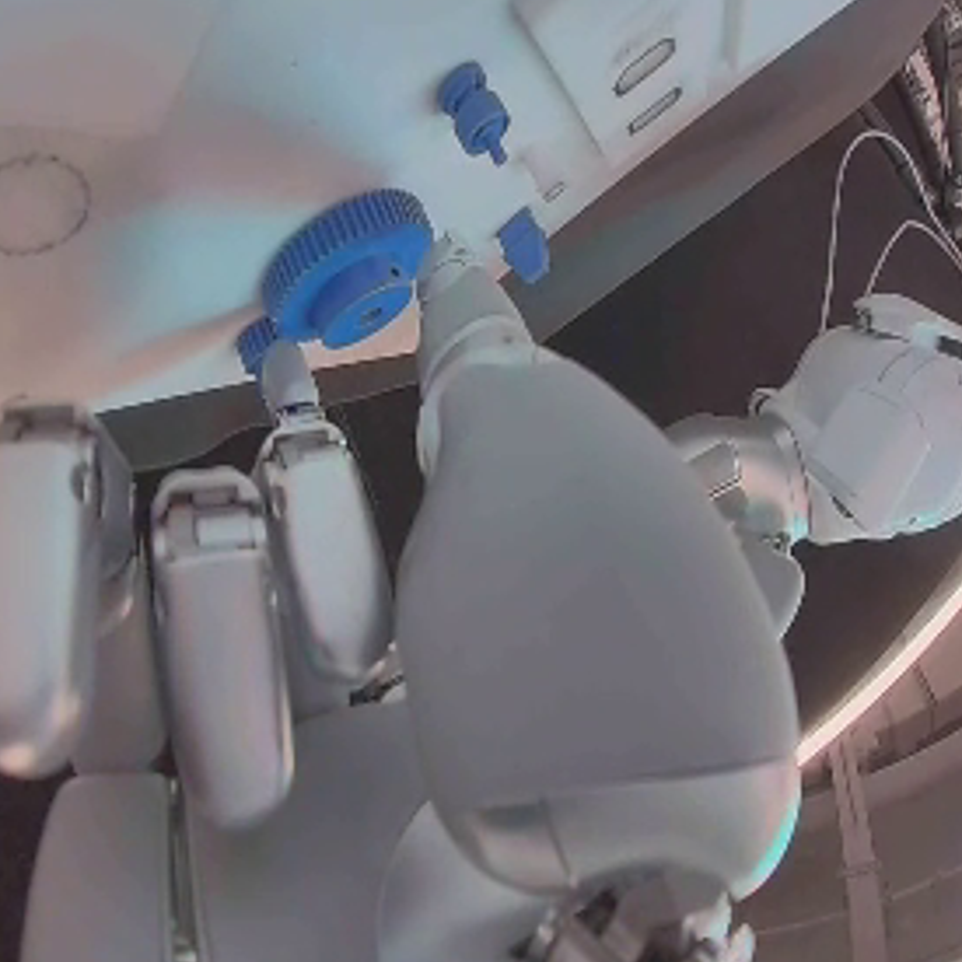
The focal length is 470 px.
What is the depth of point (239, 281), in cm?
14.5
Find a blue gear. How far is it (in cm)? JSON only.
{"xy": [348, 271], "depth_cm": 14.6}
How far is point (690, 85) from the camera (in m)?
0.17
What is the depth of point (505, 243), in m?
0.23
